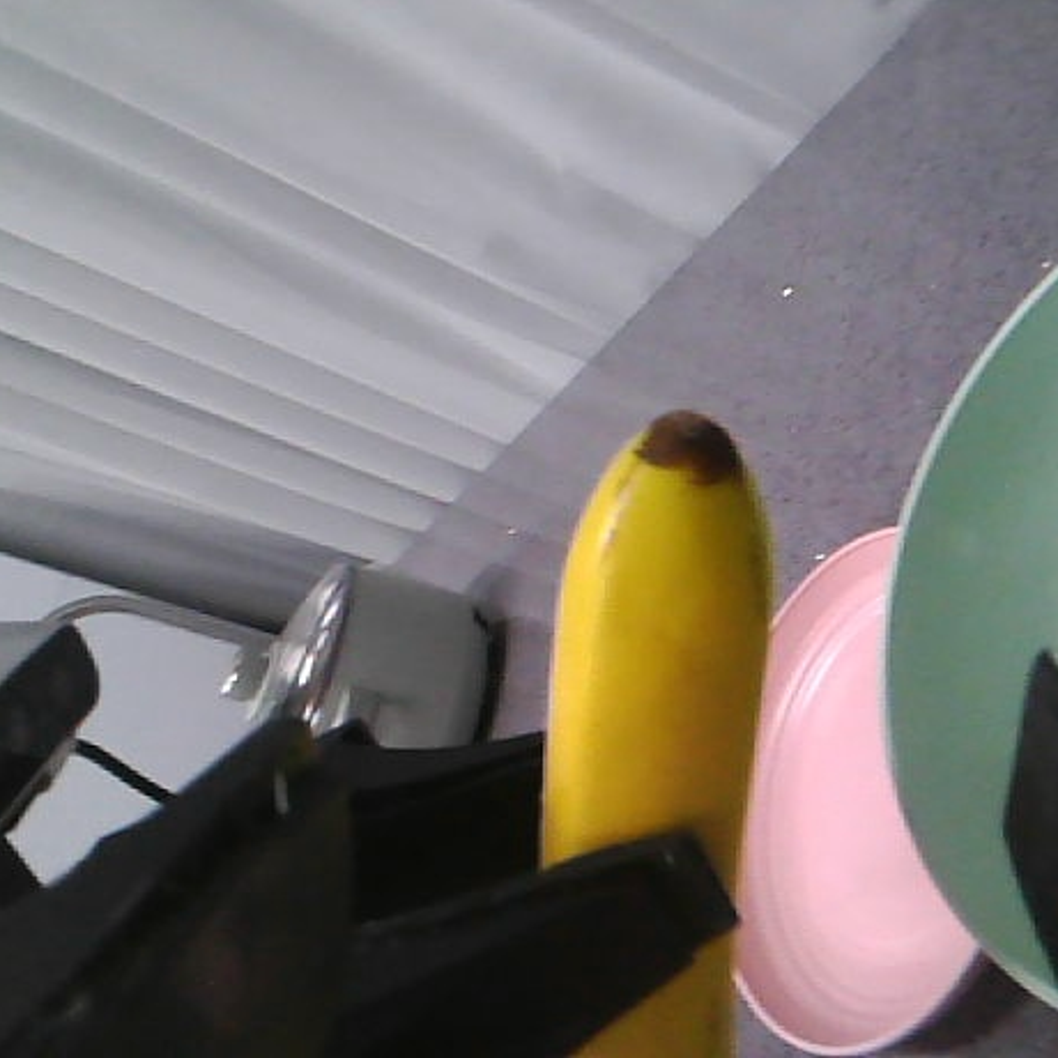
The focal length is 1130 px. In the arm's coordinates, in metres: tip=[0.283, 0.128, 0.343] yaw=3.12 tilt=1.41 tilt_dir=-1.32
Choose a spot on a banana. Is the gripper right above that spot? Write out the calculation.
Banana: pixel (668, 573)
Spot straight below the gripper: right of the picture
Offset right in the picture ≈ -0.017 m
Offset up in the picture ≈ 0.053 m
Picture right, in the arm's axes = (cos(yaw), sin(yaw)) = (cos(3.12), sin(3.12)) = (-1.000, 0.022)
Picture up, in the arm's axes = (-sin(yaw), cos(yaw)) = (-0.022, -1.000)
Move = offset right * picture right + offset up * picture up = -0.017 * (-1.000, 0.022) + 0.053 * (-0.022, -1.000) = (0.016, -0.053) m
Target = tip + move = (0.283, 0.128) + (0.016, -0.053) = (0.299, 0.075) m
Length of the move = sqrt(0.016^2 + (-0.053)^2) = 0.055 m
Lined up (within 0.02 m)? 0.055 >= 0.02, so no
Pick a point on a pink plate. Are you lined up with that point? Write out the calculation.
Pink plate: pixel (852, 948)
Spot straight below the gripper: right of the picture
Offset right in the picture ≈ -0.231 m
Offset up in the picture ≈ 0.154 m
Picture right, in the arm's axes = (cos(yaw), sin(yaw)) = (cos(3.12), sin(3.12)) = (-1.000, 0.022)
Picture up, in the arm's axes = (-sin(yaw), cos(yaw)) = (-0.022, -1.000)
Move = offset right * picture right + offset up * picture up = -0.231 * (-1.000, 0.022) + 0.154 * (-0.022, -1.000) = (0.228, -0.159) m
Target = tip + move = (0.283, 0.128) + (0.228, -0.159) = (0.511, -0.031) m
Length of the move = sqrt(0.228^2 + (-0.159)^2) = 0.278 m
Lined up (within 0.02 m)? 0.278 >= 0.02, so no
